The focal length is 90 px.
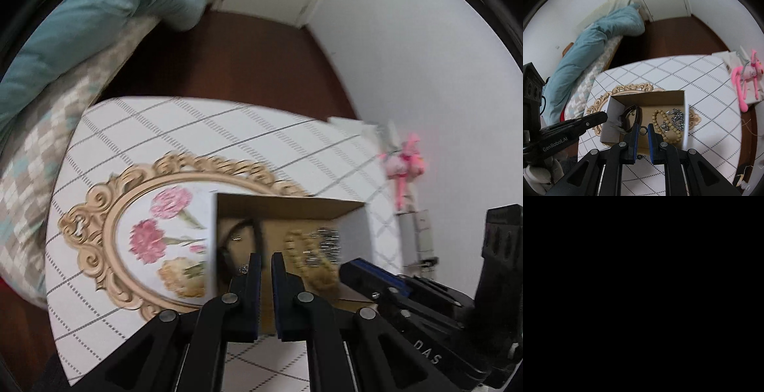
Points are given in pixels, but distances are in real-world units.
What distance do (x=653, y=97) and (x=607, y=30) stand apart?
0.646 meters

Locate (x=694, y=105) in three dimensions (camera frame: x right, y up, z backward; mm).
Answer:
(126, -17, -203)

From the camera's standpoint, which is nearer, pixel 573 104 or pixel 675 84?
pixel 675 84

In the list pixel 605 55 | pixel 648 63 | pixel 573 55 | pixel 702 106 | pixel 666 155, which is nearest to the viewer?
pixel 666 155

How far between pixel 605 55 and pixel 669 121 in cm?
56.3

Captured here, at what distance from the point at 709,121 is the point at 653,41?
1.251m

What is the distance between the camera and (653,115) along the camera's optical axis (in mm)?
228

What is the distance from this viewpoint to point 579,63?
1.286ft

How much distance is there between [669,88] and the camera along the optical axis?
248 mm

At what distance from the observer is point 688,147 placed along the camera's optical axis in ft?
0.556

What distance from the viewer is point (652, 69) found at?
0.301 metres

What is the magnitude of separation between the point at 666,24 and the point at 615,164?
187.9cm

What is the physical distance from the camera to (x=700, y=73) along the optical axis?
0.229 meters

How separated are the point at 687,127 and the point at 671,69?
0.652ft

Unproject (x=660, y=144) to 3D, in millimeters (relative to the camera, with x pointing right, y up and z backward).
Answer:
(16, -42, -76)

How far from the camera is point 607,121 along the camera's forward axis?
20.5 cm

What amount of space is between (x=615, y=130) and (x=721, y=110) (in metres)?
0.278

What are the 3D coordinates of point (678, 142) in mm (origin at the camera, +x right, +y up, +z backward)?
(78, -98, -180)

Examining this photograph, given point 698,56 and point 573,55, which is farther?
point 573,55

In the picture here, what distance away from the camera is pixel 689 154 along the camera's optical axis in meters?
0.061

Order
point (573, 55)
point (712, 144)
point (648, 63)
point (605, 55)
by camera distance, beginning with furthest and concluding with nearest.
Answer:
point (605, 55), point (573, 55), point (648, 63), point (712, 144)

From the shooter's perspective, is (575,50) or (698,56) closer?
(698,56)

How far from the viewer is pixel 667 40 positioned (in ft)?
3.391
